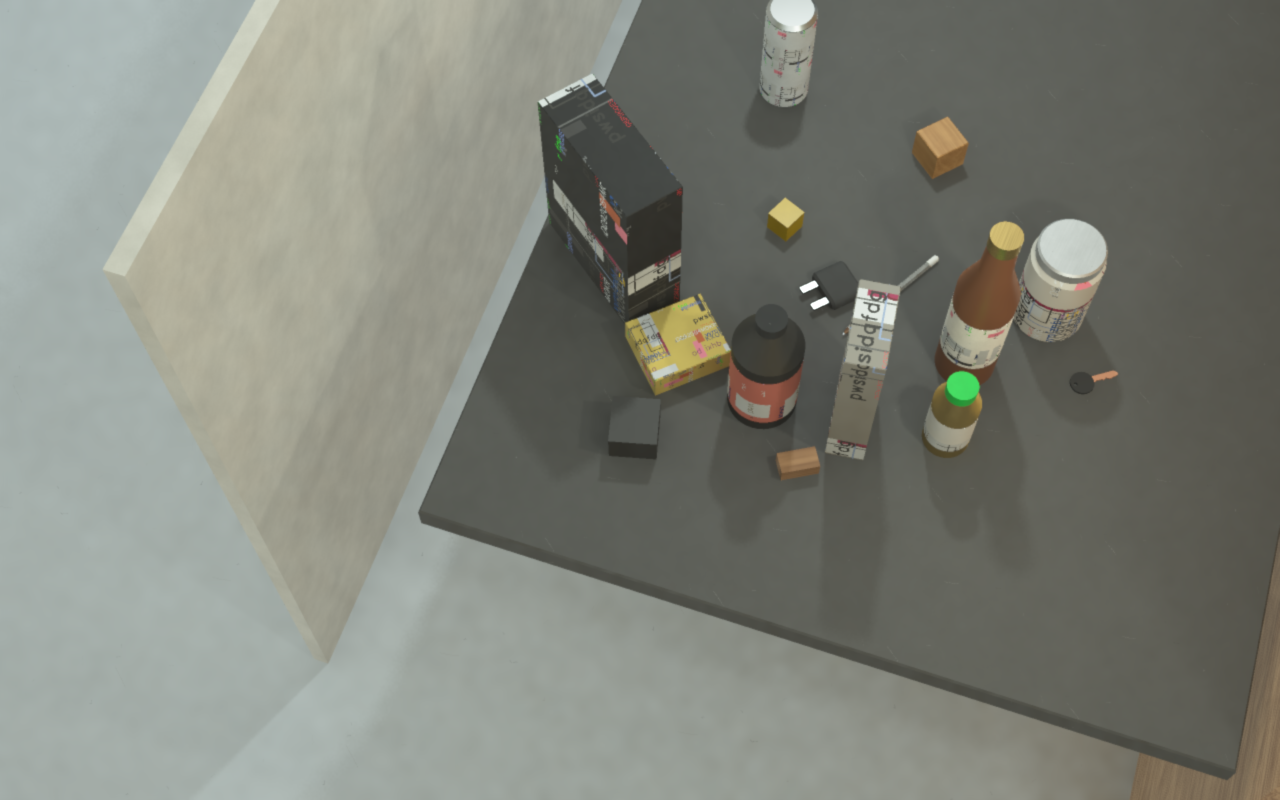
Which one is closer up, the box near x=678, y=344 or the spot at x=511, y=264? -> The box near x=678, y=344.
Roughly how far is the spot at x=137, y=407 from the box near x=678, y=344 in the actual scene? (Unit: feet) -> 3.4 feet.
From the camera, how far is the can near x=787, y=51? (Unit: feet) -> 5.8 feet.
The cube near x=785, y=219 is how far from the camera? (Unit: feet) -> 5.8 feet.
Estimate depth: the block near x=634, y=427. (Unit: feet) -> 5.4 feet.
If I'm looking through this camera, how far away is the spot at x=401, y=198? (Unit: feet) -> 6.4 feet.
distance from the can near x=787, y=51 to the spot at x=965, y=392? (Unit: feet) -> 1.4 feet.
